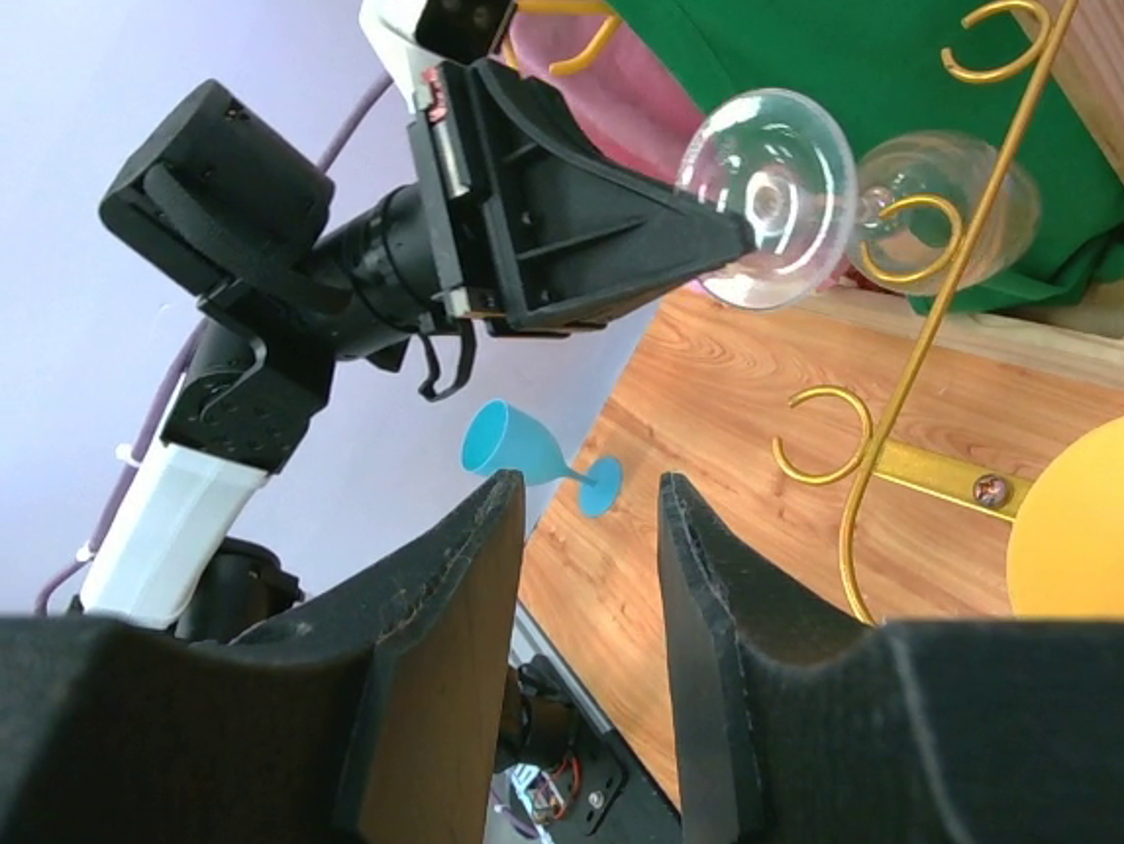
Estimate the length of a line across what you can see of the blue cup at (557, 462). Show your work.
True span ≈ 18.5 cm
Edge pixels: (469, 430), (620, 486)
Apparent span = sqrt((620 - 469)^2 + (486 - 430)^2) = 161 px
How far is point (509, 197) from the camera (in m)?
0.27
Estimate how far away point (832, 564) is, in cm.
62.5
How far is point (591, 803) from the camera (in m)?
0.70
